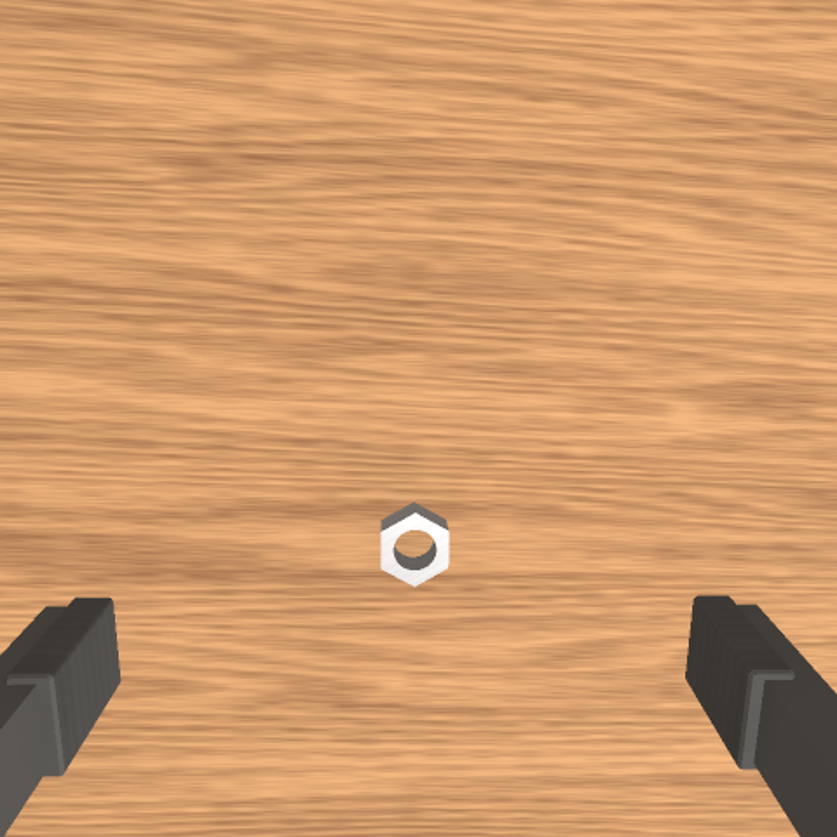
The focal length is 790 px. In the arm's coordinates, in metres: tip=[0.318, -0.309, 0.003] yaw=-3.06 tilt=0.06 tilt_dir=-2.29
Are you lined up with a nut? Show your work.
Nut: pixel (414, 564)
Going straight down, the gripper lands at: (395, 491)
Offset right in the image ≈ 0.005 m
Offset up in the image ≈ -0.021 m
Image right, in the arm's axes = (cos(yaw), sin(yaw)) = (cos(-3.06), sin(-3.06)) = (-0.997, -0.082)
Image up, in the arm's axes = (-sin(yaw), cos(yaw)) = (0.082, -0.997)
Move = offset right × image right + offset up × image up = 0.005 × (-0.997, -0.082) + (-0.021) × (0.082, -0.997) = (-0.007, 0.021) m
New position = tip + move = (0.318, -0.309) + (-0.007, 0.021) = (0.311, -0.288) m
Length of the move = √((-0.007)² + 0.021²) = 0.022 m
Lined up (within 0.02 m)? 0.022 ≥ 0.02, so no
